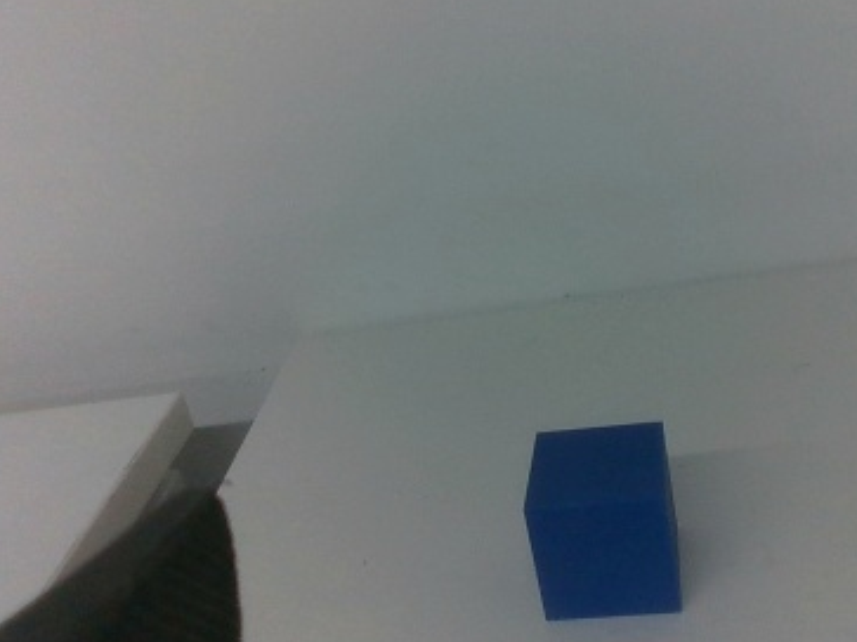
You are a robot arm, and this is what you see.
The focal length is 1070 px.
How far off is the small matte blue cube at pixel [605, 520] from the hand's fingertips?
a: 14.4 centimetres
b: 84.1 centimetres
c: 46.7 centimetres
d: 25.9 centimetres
d: 25.9 centimetres
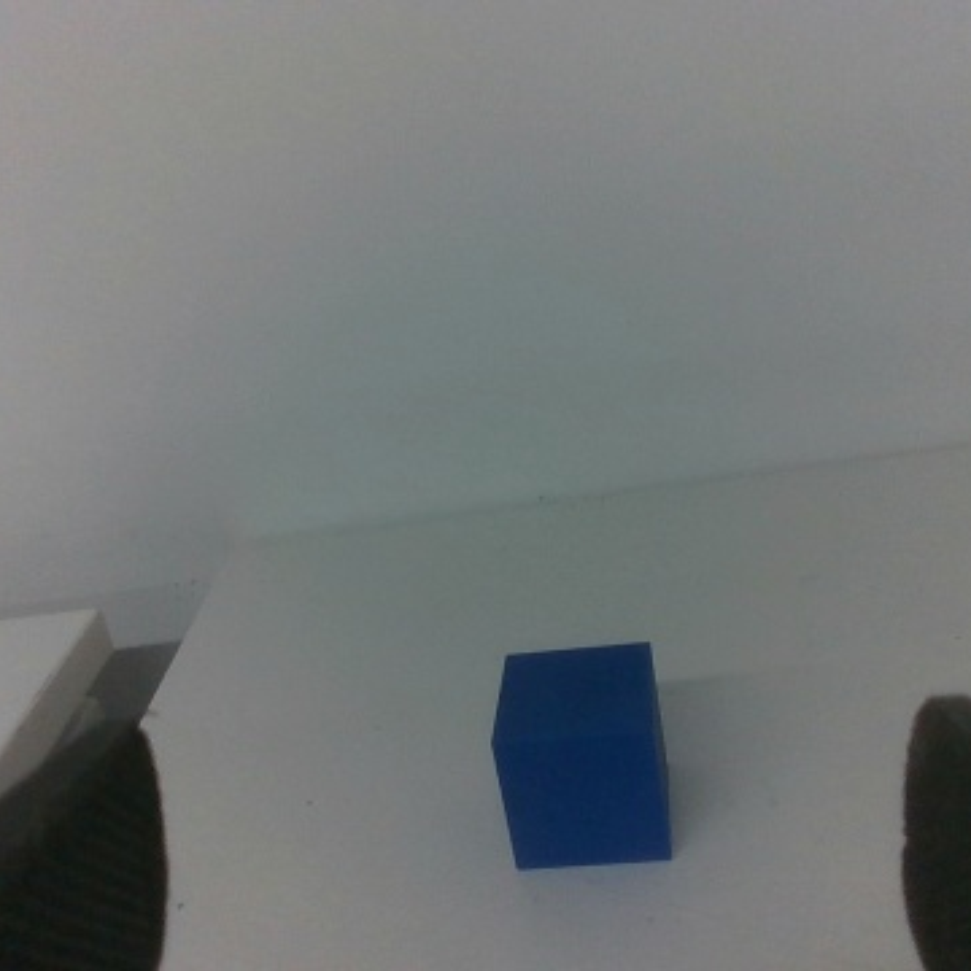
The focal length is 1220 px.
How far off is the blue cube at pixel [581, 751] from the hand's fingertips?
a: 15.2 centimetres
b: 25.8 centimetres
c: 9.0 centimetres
b: 25.8 centimetres
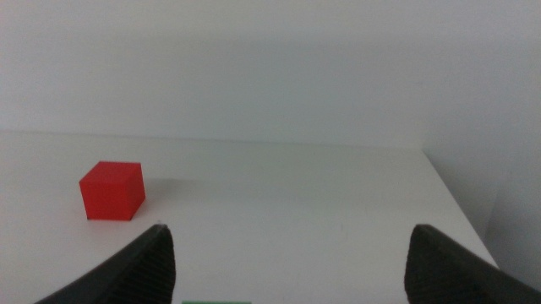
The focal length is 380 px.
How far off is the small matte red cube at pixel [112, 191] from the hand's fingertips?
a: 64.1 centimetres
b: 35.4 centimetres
b: 35.4 centimetres
